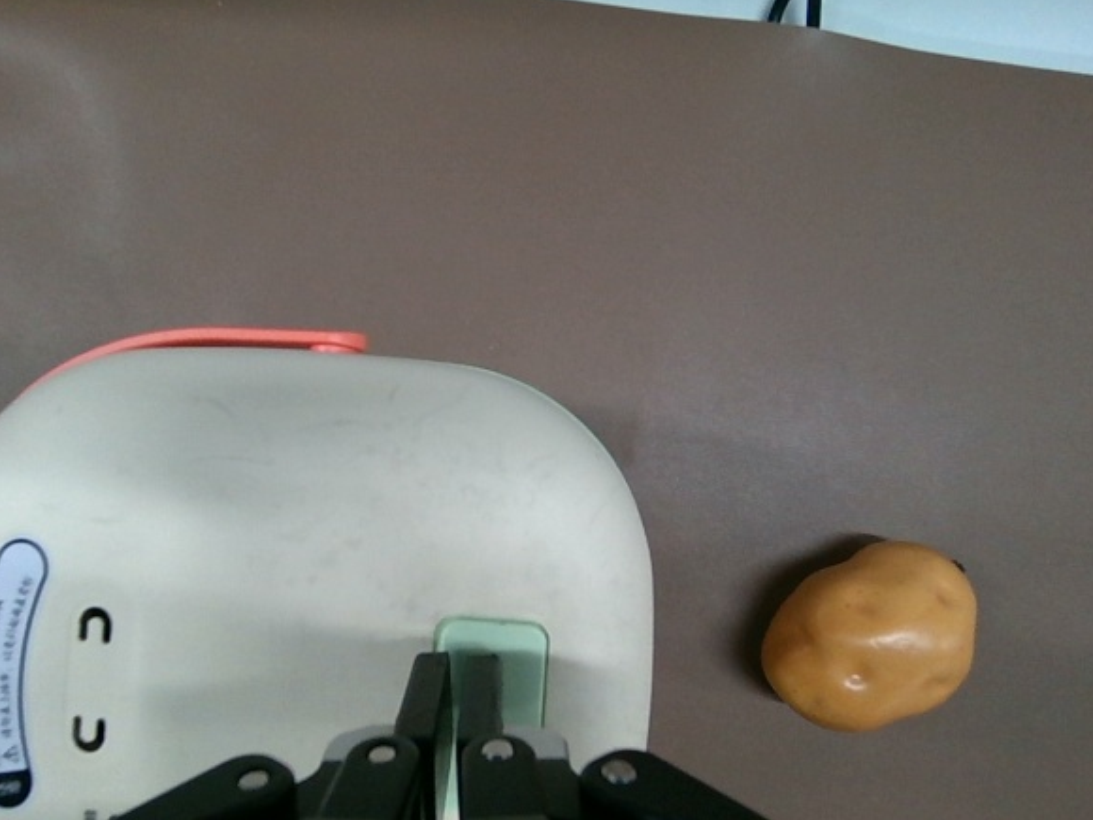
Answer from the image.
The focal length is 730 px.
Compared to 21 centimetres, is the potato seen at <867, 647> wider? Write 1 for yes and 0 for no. 0
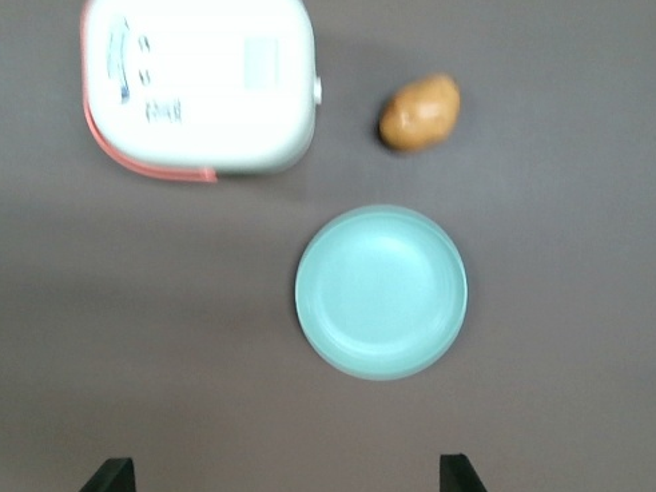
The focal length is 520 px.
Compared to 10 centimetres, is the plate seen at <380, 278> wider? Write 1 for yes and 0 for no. 1
